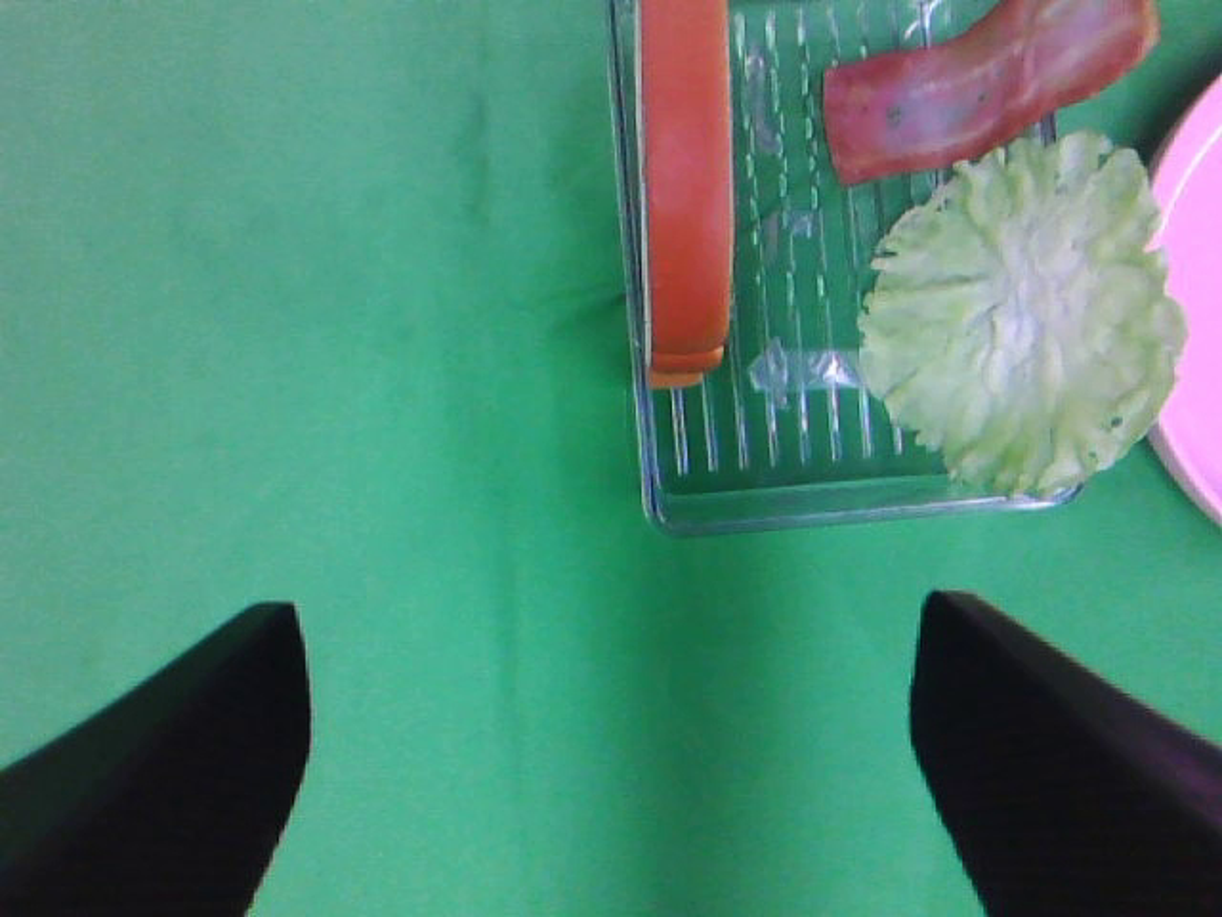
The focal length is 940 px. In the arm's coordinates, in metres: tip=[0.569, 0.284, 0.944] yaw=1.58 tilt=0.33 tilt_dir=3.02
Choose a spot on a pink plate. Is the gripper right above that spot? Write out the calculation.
Pink plate: pixel (1186, 434)
Where the gripper would land: (567, 486)
Gap right in the picture ≈ 0.207 m
Gap up in the picture ≈ 0.023 m
Picture right, in the arm's axes = (cos(yaw), sin(yaw)) = (cos(1.58), sin(1.58)) = (-0.009, 1.000)
Picture up, in the arm's axes = (-sin(yaw), cos(yaw)) = (-1.000, -0.009)
Move = gap right × picture right + gap up × picture up = 0.207 × (-0.009, 1.000) + 0.023 × (-1.000, -0.009) = (-0.025, 0.207) m
Goal = tip + move = (0.569, 0.284) + (-0.025, 0.207) = (0.544, 0.491) m
Distance to move = √((-0.025)² + 0.207²) = 0.209 m
Lined up (within 0.02 m)? 0.209 ≥ 0.02, so no
